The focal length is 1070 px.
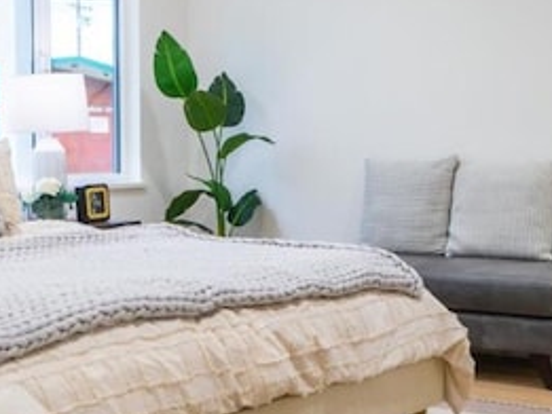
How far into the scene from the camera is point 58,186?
4471 millimetres

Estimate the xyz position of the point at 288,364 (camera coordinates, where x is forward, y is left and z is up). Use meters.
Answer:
(2.55, -0.03, -0.37)

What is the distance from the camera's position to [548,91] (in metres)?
4.73

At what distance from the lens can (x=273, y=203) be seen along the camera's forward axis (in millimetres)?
5548

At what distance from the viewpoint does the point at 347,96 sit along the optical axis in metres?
5.26

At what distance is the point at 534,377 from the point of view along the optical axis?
4407mm

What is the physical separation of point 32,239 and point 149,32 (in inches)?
98.8

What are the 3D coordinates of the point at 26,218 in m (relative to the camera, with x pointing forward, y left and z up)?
(4.56, 1.08, -0.05)

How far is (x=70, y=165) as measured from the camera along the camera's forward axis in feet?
17.4

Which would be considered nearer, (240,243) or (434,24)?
(240,243)

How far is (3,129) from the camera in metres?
4.81

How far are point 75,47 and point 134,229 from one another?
1890 mm

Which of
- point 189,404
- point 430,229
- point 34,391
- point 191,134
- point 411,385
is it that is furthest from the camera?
point 191,134

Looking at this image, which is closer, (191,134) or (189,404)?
(189,404)

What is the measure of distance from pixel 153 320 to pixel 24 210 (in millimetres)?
2478

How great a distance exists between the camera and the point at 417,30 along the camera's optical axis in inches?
199

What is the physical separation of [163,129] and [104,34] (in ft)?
1.95

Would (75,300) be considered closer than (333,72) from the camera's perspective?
Yes

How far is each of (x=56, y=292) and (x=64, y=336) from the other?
0.23 meters

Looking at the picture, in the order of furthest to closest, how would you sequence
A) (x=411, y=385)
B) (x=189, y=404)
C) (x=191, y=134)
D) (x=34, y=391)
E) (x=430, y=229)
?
1. (x=191, y=134)
2. (x=430, y=229)
3. (x=411, y=385)
4. (x=189, y=404)
5. (x=34, y=391)

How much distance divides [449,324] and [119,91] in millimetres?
2788

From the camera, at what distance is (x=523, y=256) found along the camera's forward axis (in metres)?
4.52

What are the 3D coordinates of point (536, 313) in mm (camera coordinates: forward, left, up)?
(4103, -950, -394)
